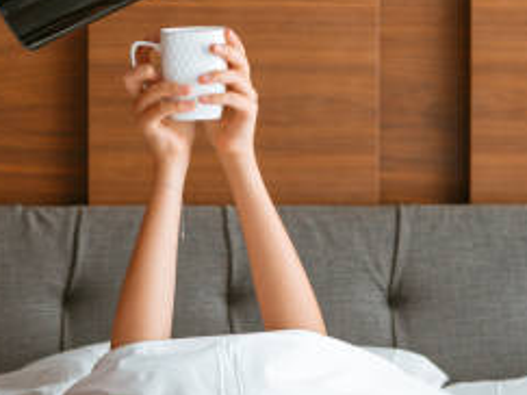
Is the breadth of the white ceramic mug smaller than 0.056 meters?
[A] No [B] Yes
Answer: A
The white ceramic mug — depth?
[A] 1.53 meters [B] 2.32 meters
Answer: A
